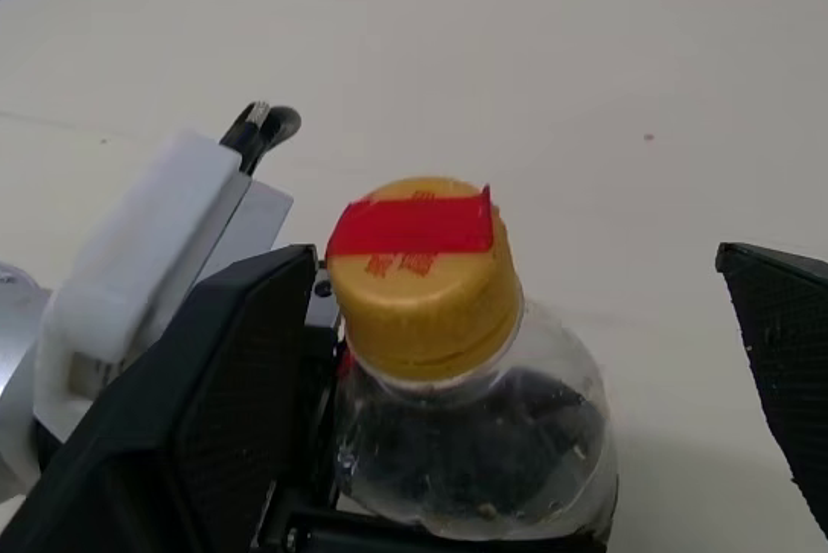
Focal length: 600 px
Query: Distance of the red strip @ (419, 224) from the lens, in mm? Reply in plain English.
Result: The camera sees the red strip @ (419, 224) at a depth of 93mm.
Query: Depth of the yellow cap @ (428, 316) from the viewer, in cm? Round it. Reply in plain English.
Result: From the lens, the yellow cap @ (428, 316) is about 8cm away.
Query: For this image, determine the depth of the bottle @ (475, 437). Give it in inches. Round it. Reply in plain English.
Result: From the lens, the bottle @ (475, 437) is about 4in away.
